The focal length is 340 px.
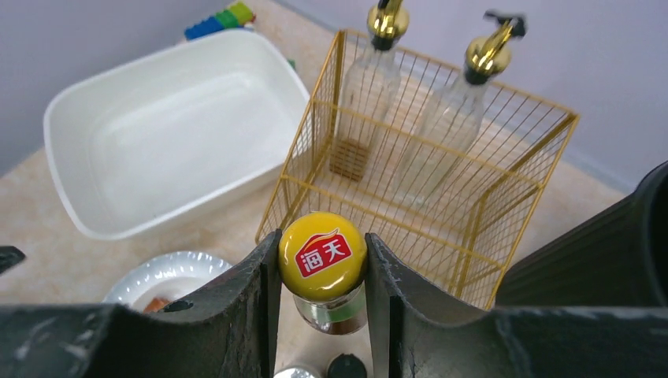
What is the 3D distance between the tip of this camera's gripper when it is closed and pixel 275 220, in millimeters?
373

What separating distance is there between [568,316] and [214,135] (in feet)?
1.936

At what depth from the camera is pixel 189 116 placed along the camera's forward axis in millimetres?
582

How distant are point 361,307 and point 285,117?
18.93 inches

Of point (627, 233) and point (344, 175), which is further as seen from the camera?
point (344, 175)

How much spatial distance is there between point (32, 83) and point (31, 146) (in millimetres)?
117

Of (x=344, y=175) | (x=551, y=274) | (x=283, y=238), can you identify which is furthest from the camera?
(x=344, y=175)

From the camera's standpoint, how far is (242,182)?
0.450 m

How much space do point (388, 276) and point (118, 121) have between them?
61.7 centimetres

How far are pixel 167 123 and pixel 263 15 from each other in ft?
1.022

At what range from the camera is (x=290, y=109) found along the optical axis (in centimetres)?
57.6

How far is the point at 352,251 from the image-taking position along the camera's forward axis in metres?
0.120

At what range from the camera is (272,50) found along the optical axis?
55.3 centimetres

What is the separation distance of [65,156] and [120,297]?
217mm

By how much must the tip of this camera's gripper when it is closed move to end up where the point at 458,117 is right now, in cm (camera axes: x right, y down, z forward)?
(12.2, -9.1, 17.5)

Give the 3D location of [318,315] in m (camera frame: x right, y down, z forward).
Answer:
(-0.007, 0.053, 0.145)

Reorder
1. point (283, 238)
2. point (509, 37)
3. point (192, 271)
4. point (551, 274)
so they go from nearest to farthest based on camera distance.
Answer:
point (283, 238)
point (509, 37)
point (551, 274)
point (192, 271)

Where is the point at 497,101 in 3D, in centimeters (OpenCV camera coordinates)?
(29.4, -16.1, 61.0)

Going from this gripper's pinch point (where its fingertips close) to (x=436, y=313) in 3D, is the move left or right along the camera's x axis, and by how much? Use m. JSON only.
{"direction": "right", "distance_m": 0.024}

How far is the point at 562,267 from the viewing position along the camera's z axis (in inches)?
13.37

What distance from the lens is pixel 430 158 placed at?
368 mm

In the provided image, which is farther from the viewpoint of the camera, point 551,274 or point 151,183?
point 151,183

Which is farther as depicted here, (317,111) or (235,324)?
(317,111)

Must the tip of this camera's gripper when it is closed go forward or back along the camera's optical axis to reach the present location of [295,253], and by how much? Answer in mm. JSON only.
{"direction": "back", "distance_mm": 29}

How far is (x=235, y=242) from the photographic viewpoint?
1.637 ft

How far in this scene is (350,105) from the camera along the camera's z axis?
1.174ft

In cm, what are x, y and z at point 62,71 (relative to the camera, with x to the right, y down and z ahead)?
(-45.6, -20.1, 56.4)
